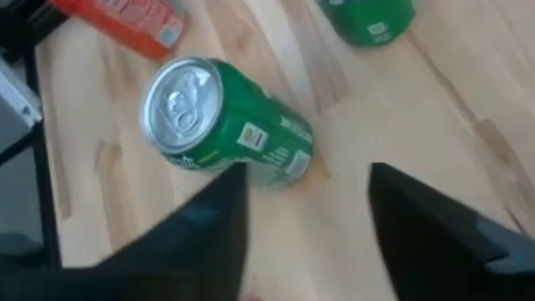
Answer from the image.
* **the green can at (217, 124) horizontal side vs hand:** left
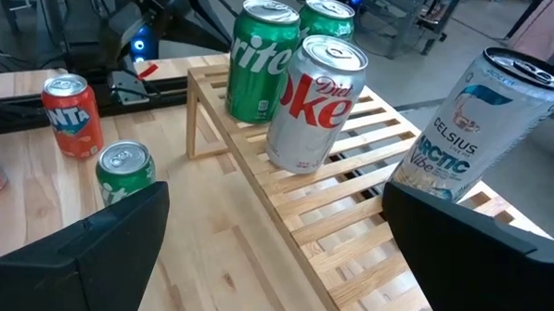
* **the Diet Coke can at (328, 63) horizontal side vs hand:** right
